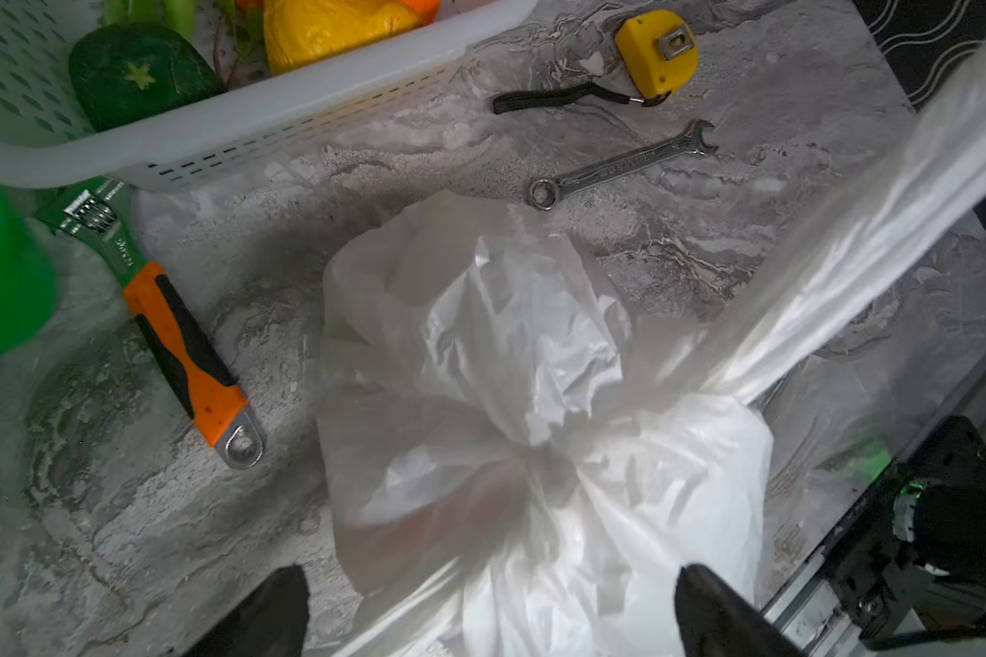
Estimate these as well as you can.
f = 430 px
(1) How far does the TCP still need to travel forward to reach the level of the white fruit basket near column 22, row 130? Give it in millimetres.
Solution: 134 millimetres or so.
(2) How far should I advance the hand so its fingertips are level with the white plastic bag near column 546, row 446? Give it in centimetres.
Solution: About 4.4 centimetres.
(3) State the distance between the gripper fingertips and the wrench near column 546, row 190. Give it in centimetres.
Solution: I'd put it at 27.6 centimetres.
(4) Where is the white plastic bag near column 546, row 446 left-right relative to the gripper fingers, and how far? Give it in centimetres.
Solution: Just about 1.7 centimetres right.
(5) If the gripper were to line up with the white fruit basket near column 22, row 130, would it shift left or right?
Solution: For the white fruit basket near column 22, row 130, it's left.
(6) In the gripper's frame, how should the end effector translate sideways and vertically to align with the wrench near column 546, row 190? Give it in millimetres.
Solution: It's 42 millimetres right and 45 millimetres up in the gripper's frame.
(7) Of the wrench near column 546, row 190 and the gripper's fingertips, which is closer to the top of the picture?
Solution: The wrench near column 546, row 190 is closer to the top edge than the gripper's fingertips.
